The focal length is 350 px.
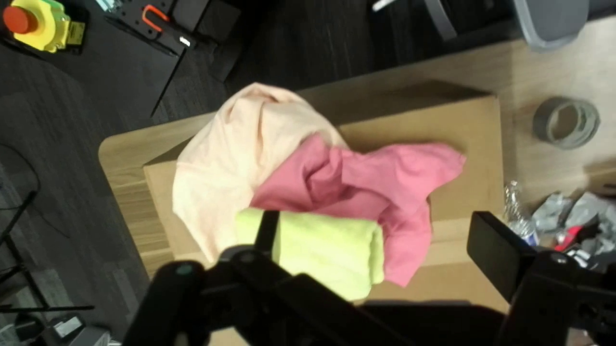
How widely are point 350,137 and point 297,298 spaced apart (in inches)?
14.27

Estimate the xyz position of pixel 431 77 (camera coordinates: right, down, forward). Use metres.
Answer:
(0.228, -0.182, 0.658)

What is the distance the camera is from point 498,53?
25.04 inches

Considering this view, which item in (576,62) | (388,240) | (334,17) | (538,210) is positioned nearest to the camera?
(388,240)

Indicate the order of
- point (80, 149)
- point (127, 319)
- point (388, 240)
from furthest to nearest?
point (127, 319) → point (80, 149) → point (388, 240)

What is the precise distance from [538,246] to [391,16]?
93.7cm

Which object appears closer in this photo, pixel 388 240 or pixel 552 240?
pixel 388 240

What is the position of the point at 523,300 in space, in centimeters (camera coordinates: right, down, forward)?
(5.3, 3.1, 8.8)

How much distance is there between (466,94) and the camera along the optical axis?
44.1 centimetres

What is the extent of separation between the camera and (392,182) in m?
0.402

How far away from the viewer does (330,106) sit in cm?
64.4

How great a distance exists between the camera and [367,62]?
4.450 ft

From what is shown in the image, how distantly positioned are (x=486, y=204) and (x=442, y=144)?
0.108 meters

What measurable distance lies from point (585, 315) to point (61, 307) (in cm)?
222.4

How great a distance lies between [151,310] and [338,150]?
12.71 inches

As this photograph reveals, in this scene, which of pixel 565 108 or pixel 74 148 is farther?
pixel 74 148

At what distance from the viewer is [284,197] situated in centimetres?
40.2

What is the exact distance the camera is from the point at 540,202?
2.371 feet

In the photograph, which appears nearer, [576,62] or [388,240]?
[388,240]

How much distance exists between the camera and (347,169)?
391 mm

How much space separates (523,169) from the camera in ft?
2.309

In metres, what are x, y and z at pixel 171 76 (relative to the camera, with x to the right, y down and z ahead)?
(-0.253, -0.183, 0.649)

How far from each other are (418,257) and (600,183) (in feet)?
1.638
